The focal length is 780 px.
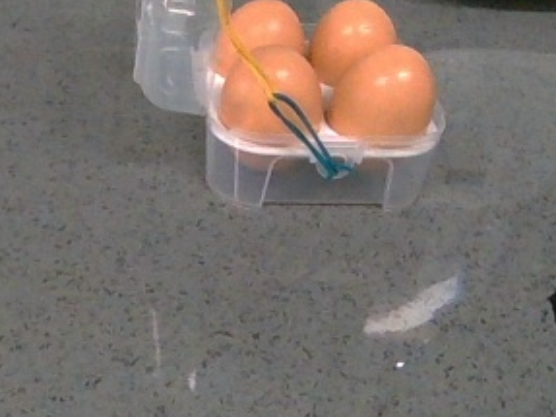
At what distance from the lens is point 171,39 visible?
0.975ft

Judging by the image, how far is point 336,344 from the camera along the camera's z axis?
10.83 inches

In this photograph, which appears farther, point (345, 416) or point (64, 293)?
point (64, 293)

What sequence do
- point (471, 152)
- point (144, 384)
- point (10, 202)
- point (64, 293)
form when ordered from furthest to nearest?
point (471, 152)
point (10, 202)
point (64, 293)
point (144, 384)

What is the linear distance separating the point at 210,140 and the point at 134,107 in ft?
0.253

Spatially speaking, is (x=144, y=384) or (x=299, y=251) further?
(x=299, y=251)

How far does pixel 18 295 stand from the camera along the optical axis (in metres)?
0.270

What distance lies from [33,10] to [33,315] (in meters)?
0.254

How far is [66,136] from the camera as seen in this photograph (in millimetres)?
349

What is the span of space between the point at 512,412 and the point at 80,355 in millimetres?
139

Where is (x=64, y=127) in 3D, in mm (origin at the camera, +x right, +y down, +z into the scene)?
(-101, -38, 356)

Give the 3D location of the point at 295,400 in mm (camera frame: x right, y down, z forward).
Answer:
(5, 60, 255)

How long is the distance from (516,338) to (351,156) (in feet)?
0.286

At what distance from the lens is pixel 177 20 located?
29.2 centimetres

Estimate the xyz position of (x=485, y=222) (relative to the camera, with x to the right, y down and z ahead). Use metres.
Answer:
(0.086, 0.005, 0.342)

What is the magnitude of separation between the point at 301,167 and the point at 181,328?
0.085m

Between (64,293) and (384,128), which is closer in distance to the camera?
(64,293)

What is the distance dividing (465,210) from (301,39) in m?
0.103

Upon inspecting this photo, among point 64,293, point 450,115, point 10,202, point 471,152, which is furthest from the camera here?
point 450,115

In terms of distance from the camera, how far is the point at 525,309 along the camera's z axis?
30.3 centimetres

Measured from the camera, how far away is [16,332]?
0.847 ft

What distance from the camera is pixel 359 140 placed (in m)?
0.314

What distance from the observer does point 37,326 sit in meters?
0.261
